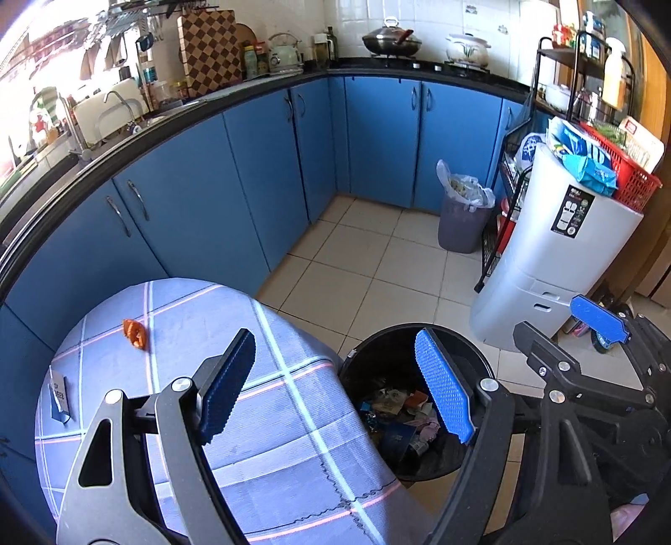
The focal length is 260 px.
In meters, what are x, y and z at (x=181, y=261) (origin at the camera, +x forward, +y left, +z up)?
(0.629, 0.423, 0.023)

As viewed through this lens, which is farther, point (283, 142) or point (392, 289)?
point (392, 289)

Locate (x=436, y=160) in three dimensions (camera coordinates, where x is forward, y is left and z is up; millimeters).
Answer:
(1110, -496, 533)

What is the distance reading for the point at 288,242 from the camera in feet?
3.833

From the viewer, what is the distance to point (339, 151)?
1302mm

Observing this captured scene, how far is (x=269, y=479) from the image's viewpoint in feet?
0.559

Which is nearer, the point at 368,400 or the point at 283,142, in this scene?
the point at 368,400

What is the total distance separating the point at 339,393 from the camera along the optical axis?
0.228 metres

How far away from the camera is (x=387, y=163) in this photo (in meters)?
1.235

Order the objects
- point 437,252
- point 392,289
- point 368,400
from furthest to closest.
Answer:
point 437,252, point 392,289, point 368,400

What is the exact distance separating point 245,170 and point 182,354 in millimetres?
666

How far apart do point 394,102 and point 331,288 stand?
35.03 inches

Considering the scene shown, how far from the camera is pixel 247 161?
2.491 feet

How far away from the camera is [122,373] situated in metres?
0.235

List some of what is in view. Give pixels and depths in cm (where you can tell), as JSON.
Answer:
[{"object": "white appliance", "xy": [554, 260], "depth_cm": 49.8}, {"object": "orange wrapper", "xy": [134, 333], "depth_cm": 26.3}, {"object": "black trash bin", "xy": [474, 361]}, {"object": "red basket", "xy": [629, 176]}, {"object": "white bag", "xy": [479, 196], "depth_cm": 95.0}, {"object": "blue checked cloth", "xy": [201, 319], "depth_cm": 29.2}]

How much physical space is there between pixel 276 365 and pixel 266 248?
2.659ft

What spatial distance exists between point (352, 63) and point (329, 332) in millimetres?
1538

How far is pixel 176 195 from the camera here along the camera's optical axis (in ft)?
1.816
